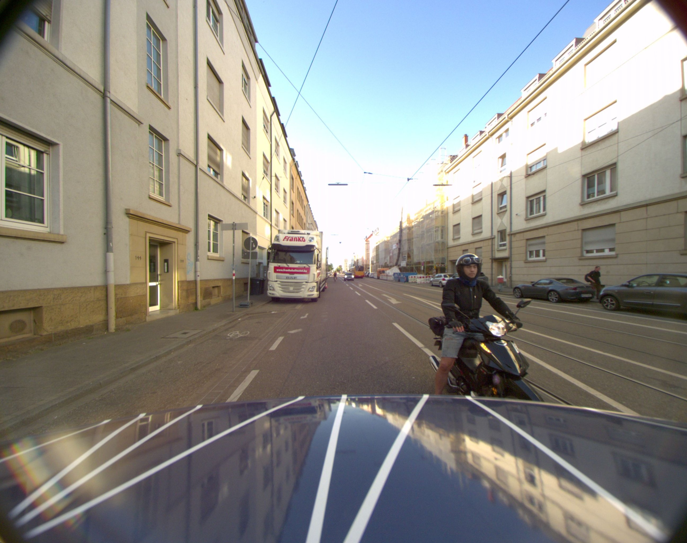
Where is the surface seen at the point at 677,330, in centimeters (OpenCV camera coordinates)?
(947, 159, 687)

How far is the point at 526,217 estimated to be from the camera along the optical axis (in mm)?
18497

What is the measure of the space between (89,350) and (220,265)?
6.69 meters

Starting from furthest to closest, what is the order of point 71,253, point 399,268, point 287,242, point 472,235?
point 399,268 > point 472,235 > point 287,242 > point 71,253

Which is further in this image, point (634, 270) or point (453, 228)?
point (453, 228)

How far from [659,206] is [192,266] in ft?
66.2

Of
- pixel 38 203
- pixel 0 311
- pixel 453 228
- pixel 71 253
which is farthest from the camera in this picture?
pixel 453 228

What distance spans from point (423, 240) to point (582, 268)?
69.9ft

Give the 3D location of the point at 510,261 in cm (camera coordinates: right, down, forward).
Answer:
(1387, -110, 2016)

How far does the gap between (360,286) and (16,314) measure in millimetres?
23396

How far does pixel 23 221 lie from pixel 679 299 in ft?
56.1

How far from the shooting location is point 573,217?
14.9 m

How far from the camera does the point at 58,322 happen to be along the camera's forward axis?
4.57 m

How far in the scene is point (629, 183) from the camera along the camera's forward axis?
12035 mm

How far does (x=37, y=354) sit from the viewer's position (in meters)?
4.24

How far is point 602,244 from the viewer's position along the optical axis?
530 inches

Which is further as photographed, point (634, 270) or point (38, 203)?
point (634, 270)

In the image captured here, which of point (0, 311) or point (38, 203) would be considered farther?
point (38, 203)

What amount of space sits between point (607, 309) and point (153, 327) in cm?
1628

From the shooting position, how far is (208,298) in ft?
32.9

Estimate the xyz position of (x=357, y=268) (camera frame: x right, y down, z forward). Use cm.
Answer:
(314, -137, 5828)

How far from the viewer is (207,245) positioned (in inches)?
403

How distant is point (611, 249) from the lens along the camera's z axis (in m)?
13.0
